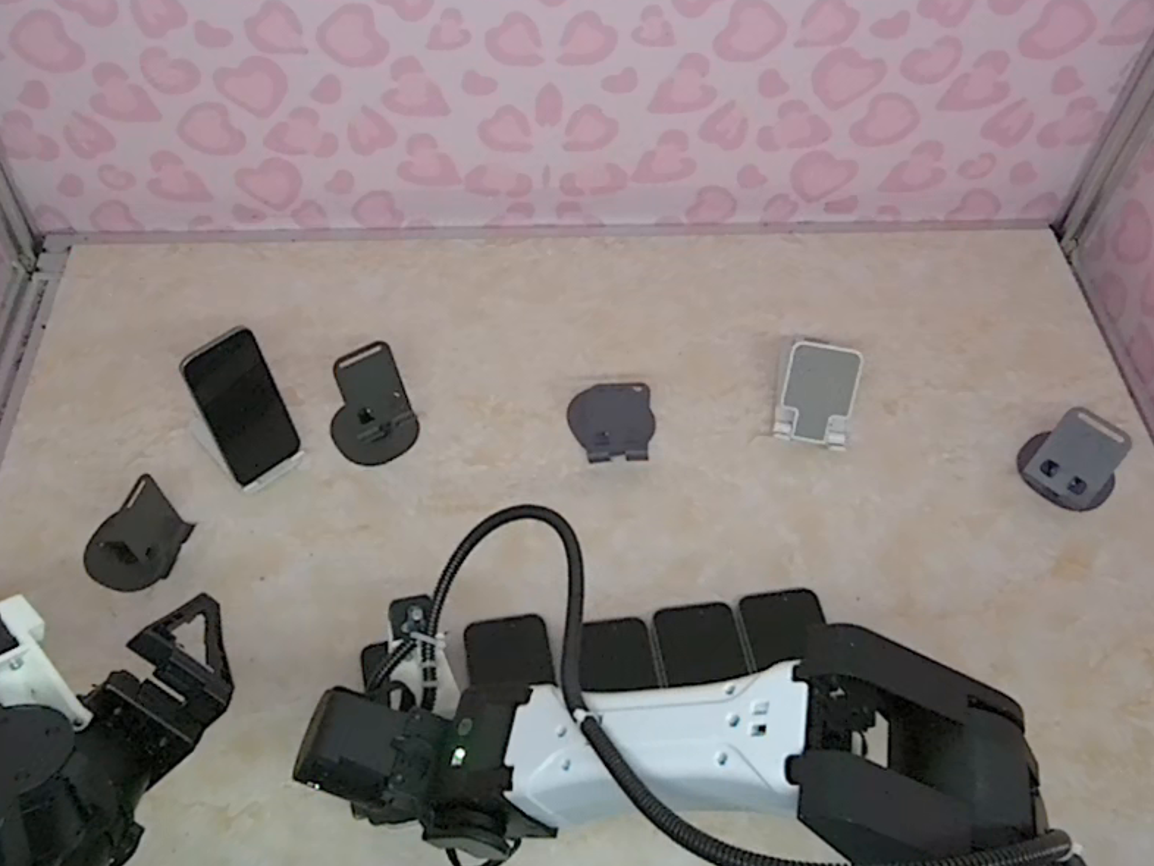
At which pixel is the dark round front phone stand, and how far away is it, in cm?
(137, 548), 92.2 cm
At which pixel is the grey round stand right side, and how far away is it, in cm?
(1072, 467), 99.6 cm
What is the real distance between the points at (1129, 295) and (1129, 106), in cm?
20.6
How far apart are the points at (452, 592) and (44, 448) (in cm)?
49.2
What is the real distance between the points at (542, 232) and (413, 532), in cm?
40.6
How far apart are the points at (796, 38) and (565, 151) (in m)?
0.259
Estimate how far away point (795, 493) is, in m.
1.022
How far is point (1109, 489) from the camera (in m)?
1.004
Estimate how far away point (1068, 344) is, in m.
1.145
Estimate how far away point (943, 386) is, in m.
1.107
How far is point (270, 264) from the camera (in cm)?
121.0
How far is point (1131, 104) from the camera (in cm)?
112.5
